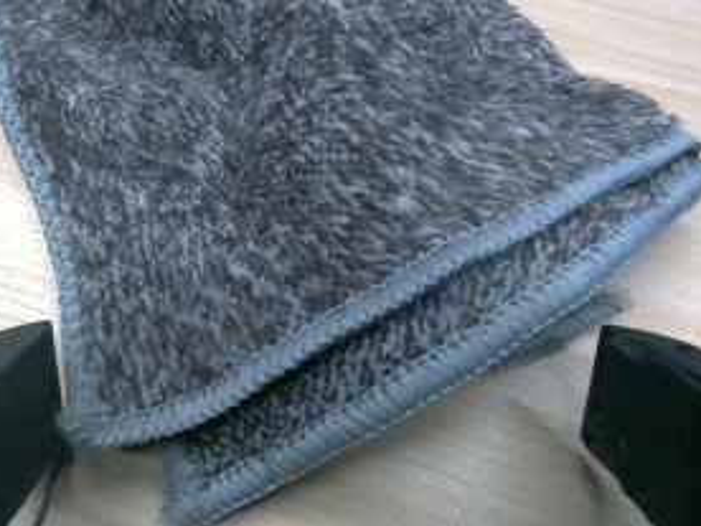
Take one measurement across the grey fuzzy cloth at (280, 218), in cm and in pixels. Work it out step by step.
Real span ≈ 12.6 cm
Endpoints: (57, 270), (678, 128)
Span in the image = √((678 - 57)² + (270 - 128)²) = 637 px
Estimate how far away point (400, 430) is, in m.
0.101
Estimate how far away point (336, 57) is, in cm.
9.9
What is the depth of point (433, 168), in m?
0.090
